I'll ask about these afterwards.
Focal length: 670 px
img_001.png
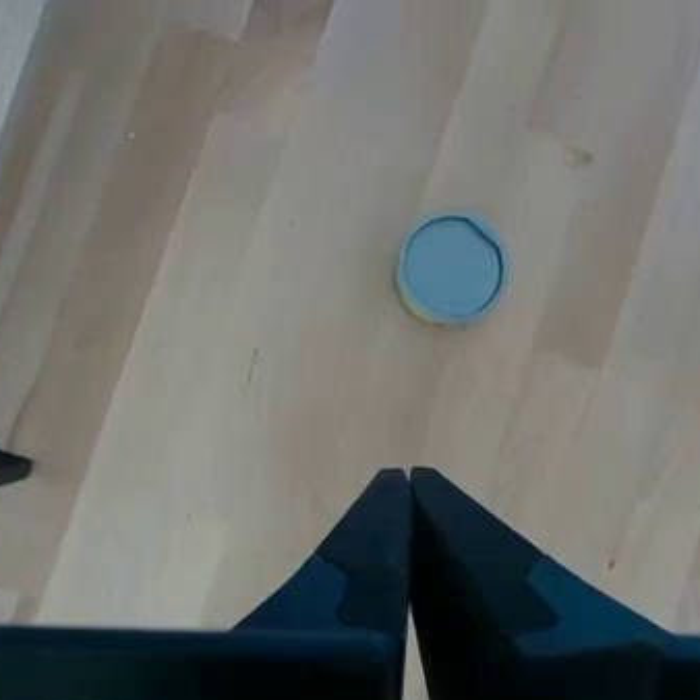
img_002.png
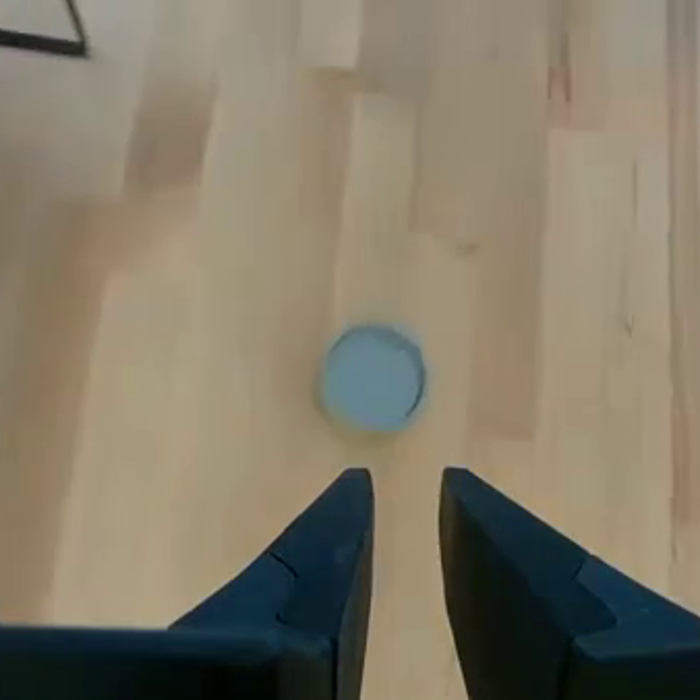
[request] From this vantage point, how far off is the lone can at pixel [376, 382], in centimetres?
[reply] 40.0 centimeters
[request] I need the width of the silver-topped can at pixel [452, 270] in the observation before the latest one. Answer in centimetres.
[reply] 6.7 centimeters
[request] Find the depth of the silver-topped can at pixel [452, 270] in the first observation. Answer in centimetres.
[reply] 39.6 centimeters
